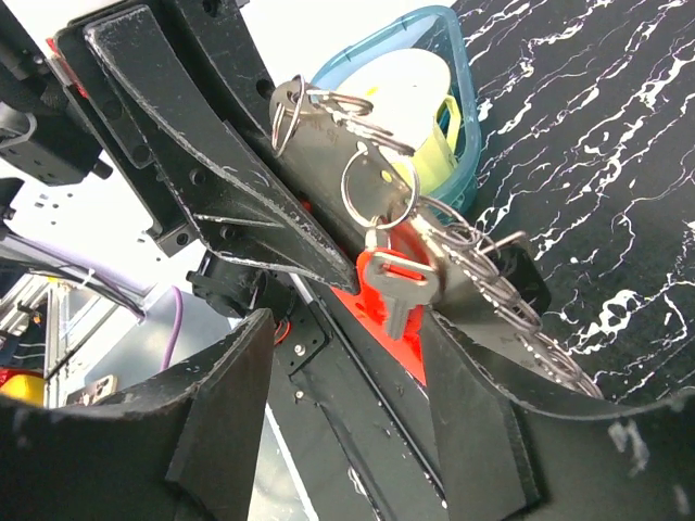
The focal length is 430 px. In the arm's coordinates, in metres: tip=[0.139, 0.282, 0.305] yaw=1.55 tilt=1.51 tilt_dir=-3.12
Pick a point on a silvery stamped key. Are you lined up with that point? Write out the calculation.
Silvery stamped key: pixel (408, 287)
Where the gripper would land, going straight down: (400, 359)
Error right in the picture ≈ 0.027 m
Error up in the picture ≈ 0.003 m
Picture right, in the arm's axes = (cos(yaw), sin(yaw)) = (cos(1.55), sin(1.55)) = (0.021, 1.000)
Picture up, in the arm's axes = (-sin(yaw), cos(yaw)) = (-1.000, 0.021)
Move = error right · picture right + error up · picture up = 0.027 · (0.021, 1.000) + 0.003 · (-1.000, 0.021) = (-0.002, 0.027) m
Target = tip + move = (0.139, 0.282) + (-0.002, 0.027) = (0.137, 0.309) m
Distance to move = √((-0.002)² + 0.027²) = 0.027 m
Lined up (within 0.02 m)? 0.027 ≥ 0.02, so no
